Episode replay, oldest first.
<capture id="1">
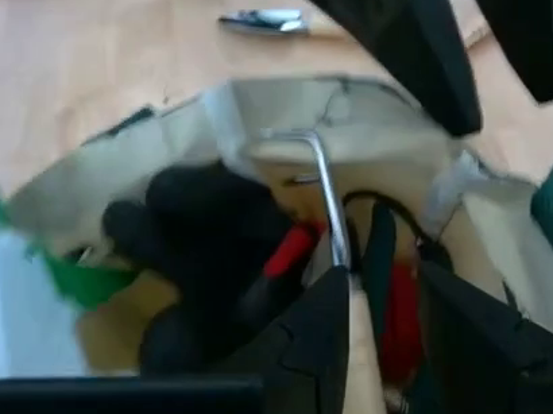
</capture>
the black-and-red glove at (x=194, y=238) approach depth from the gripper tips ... 3.7 cm.
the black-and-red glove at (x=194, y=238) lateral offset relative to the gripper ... Left 5.8 cm.
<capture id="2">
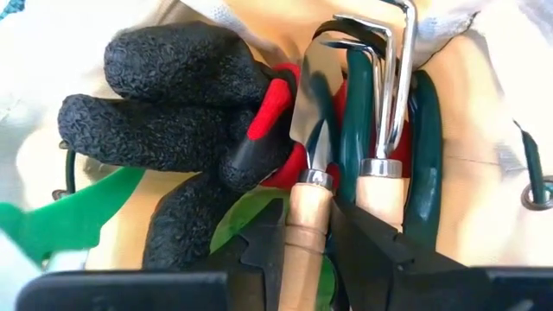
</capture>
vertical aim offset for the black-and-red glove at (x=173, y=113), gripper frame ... Up 3.7 cm.
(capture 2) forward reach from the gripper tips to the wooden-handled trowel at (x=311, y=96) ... 1.0 cm.
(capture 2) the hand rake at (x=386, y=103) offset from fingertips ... Right 2.8 cm, up 3.9 cm, forward 0.4 cm.
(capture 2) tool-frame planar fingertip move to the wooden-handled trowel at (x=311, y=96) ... Right 0.2 cm, up 4.1 cm.
